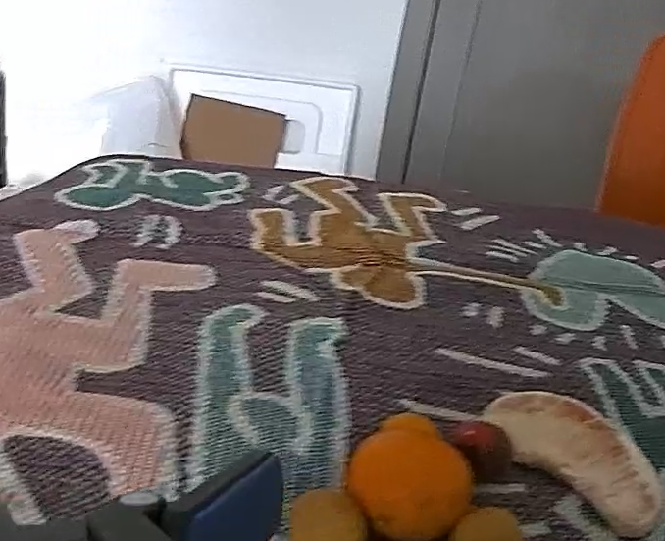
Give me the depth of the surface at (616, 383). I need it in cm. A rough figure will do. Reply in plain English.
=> The range from the camera to the surface at (616, 383) is 34 cm.
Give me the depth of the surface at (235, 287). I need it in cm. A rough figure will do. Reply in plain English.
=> The range from the camera to the surface at (235, 287) is 39 cm.
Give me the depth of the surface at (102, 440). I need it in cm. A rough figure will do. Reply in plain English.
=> The range from the camera to the surface at (102, 440) is 27 cm.
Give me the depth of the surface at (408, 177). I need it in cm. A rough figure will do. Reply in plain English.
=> The range from the camera to the surface at (408, 177) is 180 cm.
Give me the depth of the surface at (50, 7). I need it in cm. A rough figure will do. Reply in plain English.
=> The range from the camera to the surface at (50, 7) is 167 cm.
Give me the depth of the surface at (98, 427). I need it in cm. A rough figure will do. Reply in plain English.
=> The range from the camera to the surface at (98, 427) is 28 cm.
